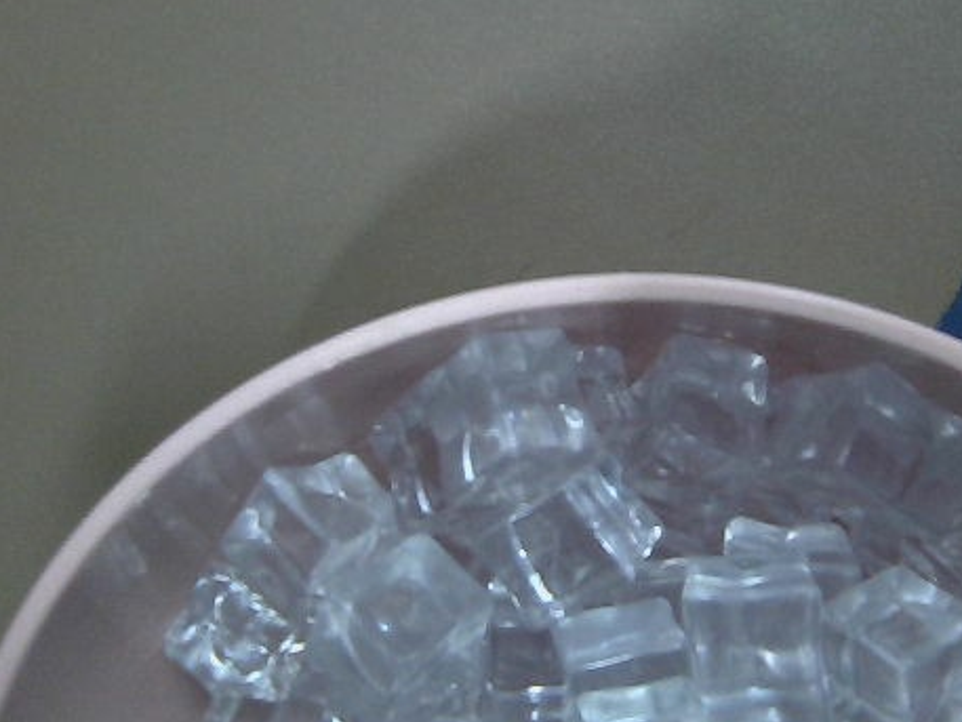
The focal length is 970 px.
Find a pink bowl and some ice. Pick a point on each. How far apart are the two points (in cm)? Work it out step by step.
Pink bowl: at (83, 706), depth ≈ 15.8 cm
Ice: at (615, 645), depth ≈ 16.8 cm
Gap in the image plane ≈ 8.7 cm
Depth gap = 16.8 − 15.8 = 1.0 cm
Straight-line distance = √(gap in the image plane² + depth gap²) = √(8.7² + 1.0²) = 8.8 cm
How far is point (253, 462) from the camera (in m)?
0.16
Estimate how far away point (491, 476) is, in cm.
16.5
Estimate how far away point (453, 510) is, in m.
0.17
